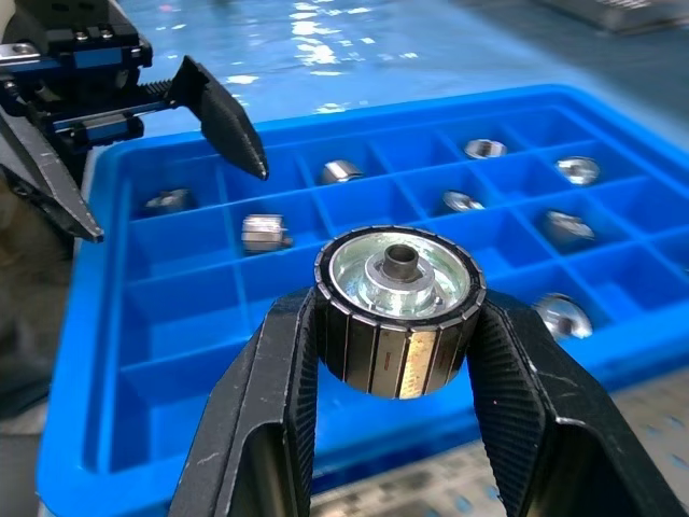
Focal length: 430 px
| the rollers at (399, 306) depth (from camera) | 81 millimeters. |
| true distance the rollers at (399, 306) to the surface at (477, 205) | 209 millimeters. |
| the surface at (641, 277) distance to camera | 236 millimeters. |
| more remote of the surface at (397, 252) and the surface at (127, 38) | The surface at (127, 38). |
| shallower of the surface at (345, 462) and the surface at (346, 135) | The surface at (345, 462). |
